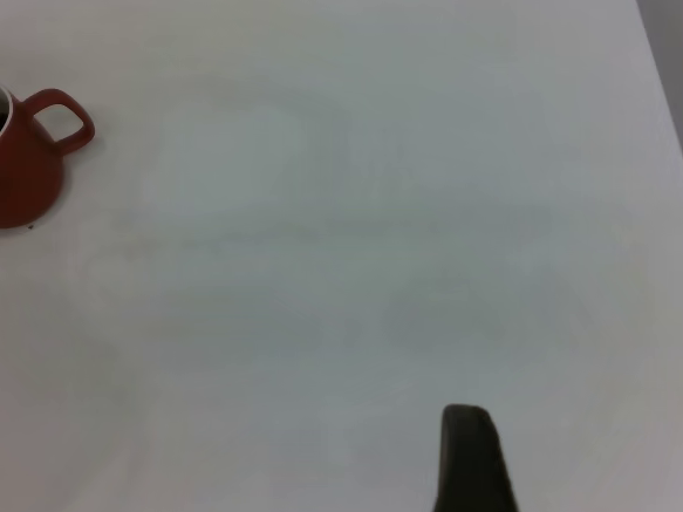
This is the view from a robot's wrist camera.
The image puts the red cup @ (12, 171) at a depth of 52.8 cm.
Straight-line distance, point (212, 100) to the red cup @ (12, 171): 18.1 cm.
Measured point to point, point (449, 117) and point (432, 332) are 20.1 cm apart.
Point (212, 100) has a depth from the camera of 63.2 cm.
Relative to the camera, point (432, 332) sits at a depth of 51.8 cm.
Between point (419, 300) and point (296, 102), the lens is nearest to point (419, 300).
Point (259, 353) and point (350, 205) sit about 14.3 cm from each other.
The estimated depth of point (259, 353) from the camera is 51.4 cm.
